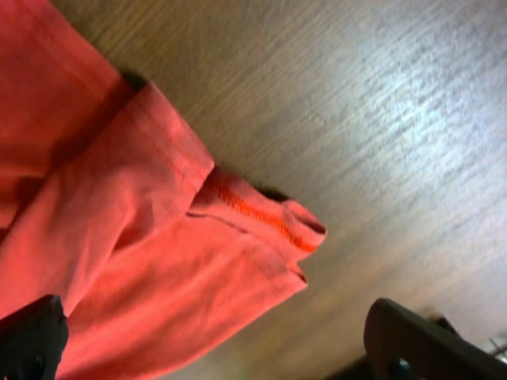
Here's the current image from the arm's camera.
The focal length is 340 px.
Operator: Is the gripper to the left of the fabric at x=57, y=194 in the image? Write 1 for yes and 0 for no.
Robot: 0
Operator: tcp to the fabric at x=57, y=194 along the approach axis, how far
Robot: 8.2 cm along the approach axis.
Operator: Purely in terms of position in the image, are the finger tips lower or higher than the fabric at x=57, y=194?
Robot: The finger tips are lower in the image.
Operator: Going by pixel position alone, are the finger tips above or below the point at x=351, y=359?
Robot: The finger tips appear above the point at x=351, y=359 in the image.
